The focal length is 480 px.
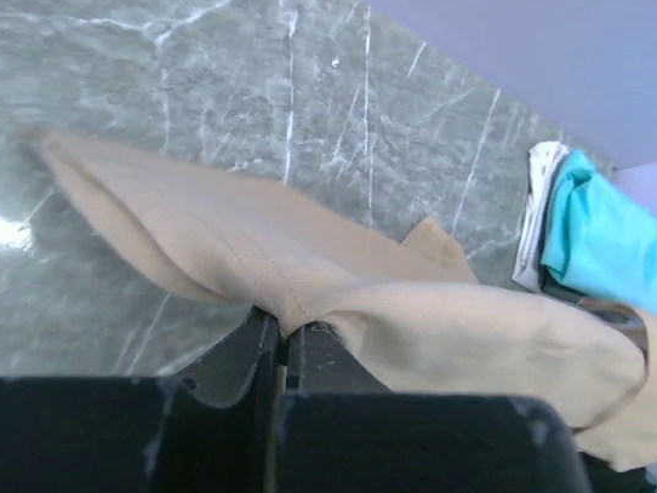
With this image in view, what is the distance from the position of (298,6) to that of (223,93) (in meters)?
0.141

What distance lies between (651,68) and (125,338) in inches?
26.54

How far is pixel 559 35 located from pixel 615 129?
0.265 metres

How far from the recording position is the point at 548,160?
0.699 m

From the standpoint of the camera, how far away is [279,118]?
477mm

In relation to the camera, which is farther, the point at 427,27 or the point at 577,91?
the point at 577,91

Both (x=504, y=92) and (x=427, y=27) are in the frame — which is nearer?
(x=427, y=27)

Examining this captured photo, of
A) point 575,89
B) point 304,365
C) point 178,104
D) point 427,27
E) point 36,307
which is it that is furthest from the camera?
point 575,89

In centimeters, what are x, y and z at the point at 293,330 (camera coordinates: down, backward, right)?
(1.9, -10.8, -0.8)

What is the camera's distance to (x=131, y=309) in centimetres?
38.6

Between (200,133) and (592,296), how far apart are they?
55.0 centimetres

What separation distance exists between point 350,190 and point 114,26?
27.4 cm

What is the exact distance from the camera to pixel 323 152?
0.504 meters

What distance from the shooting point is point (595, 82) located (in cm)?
64.0

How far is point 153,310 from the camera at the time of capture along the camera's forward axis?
39.6 cm

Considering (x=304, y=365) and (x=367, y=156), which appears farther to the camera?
(x=367, y=156)

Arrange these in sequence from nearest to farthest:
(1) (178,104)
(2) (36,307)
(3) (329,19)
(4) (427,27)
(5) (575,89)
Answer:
(2) (36,307), (1) (178,104), (3) (329,19), (4) (427,27), (5) (575,89)

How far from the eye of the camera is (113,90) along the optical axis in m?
0.388

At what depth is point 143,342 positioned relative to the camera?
0.390 m

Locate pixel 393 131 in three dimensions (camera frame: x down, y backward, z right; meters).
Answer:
(-0.136, -0.563, 0.076)

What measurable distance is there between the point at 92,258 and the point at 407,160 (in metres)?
0.366

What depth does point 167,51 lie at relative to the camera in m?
0.416

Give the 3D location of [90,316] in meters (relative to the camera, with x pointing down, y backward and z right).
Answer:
(0.056, -0.369, -0.189)
